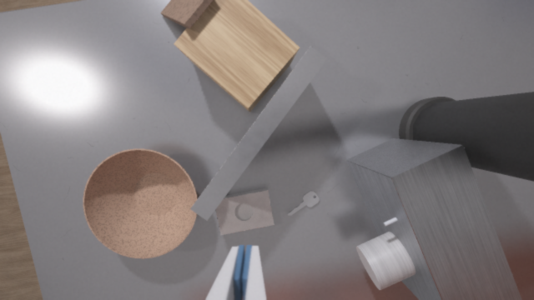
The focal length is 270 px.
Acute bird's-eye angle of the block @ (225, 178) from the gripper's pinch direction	52°
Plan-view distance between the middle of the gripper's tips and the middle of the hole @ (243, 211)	6.1 cm
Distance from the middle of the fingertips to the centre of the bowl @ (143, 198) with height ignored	13.6 cm
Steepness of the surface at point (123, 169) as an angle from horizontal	50°
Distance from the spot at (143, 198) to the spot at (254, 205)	14.9 cm
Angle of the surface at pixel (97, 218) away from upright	25°
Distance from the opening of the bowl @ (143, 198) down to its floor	4.8 cm
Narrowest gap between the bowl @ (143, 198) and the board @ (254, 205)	2.8 cm
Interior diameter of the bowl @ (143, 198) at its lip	12.8 cm
